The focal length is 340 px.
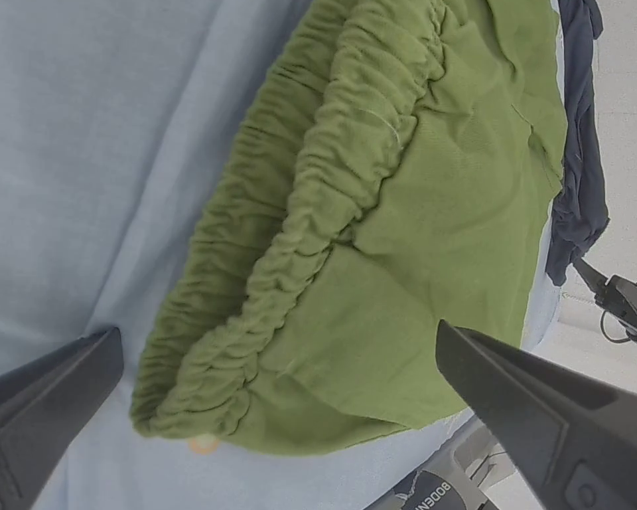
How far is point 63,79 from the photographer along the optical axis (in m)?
0.054

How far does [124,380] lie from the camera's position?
0.087 metres

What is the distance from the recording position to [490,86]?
10.0 cm

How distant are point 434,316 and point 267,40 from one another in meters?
0.109

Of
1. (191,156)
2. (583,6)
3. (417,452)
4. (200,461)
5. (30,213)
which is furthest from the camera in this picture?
(583,6)

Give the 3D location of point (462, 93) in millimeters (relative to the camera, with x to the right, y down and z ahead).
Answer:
(43, -45, 90)

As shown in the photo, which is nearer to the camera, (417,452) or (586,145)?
(417,452)

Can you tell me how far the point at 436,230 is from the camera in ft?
0.339

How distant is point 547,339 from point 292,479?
3.207 ft

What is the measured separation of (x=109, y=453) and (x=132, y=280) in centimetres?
5.7

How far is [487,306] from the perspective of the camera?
0.148 meters

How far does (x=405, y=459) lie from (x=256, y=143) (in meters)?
0.291

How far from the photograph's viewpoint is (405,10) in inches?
2.81

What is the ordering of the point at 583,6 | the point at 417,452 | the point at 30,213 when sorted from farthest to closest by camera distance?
1. the point at 583,6
2. the point at 417,452
3. the point at 30,213

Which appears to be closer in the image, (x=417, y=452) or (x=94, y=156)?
(x=94, y=156)

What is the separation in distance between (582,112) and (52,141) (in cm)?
65.9

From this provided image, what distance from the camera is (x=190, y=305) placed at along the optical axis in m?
0.082

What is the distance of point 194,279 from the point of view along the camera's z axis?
0.081m

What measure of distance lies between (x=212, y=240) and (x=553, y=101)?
1.041 ft

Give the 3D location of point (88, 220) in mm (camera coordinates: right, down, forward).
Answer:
(-52, -6, 68)

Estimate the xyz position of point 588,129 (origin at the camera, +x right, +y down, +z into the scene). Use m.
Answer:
(0.450, -0.174, 0.462)

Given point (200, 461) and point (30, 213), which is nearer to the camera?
point (30, 213)

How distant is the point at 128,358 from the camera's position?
0.086m
